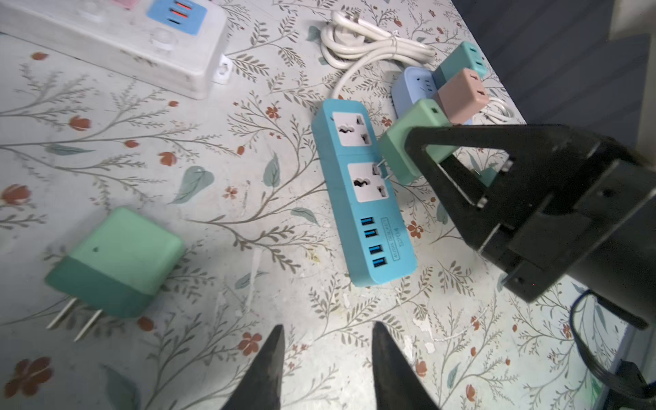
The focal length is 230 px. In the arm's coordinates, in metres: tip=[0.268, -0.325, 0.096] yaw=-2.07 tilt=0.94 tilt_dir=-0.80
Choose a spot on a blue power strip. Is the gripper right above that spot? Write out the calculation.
Blue power strip: pixel (366, 219)
Going straight down, the gripper lands at: (282, 328)
Gap right in the image ~ 0.056 m
Gap up in the image ~ 0.074 m
Image right, in the arm's axes = (cos(yaw), sin(yaw)) = (cos(-2.07), sin(-2.07)) = (-0.479, -0.878)
Image up, in the arm's axes = (-sin(yaw), cos(yaw)) = (0.878, -0.479)
Move = gap right * image right + gap up * image up = 0.056 * (-0.479, -0.878) + 0.074 * (0.878, -0.479) = (0.038, -0.085) m
Target = tip + move = (0.268, -0.325) + (0.038, -0.085) = (0.306, -0.410) m
Length of the move = sqrt(0.038**2 + (-0.085)**2) = 0.093 m
Lined up (within 0.02 m)? 0.093 >= 0.02, so no
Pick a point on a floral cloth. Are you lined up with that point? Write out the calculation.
Floral cloth: pixel (213, 106)
Going straight down, the gripper lands at: (282, 328)
Gap right in the image ~ -0.074 m
Gap up in the image ~ 0.163 m
Image right, in the arm's axes = (cos(yaw), sin(yaw)) = (cos(-2.07), sin(-2.07)) = (-0.479, -0.878)
Image up, in the arm's axes = (-sin(yaw), cos(yaw)) = (0.878, -0.479)
Move = gap right * image right + gap up * image up = -0.074 * (-0.479, -0.878) + 0.163 * (0.878, -0.479) = (0.179, -0.013) m
Target = tip + move = (0.268, -0.325) + (0.179, -0.013) = (0.447, -0.338) m
Length of the move = sqrt(0.179**2 + (-0.013)**2) = 0.179 m
Lined up (within 0.02 m)? 0.179 >= 0.02, so no
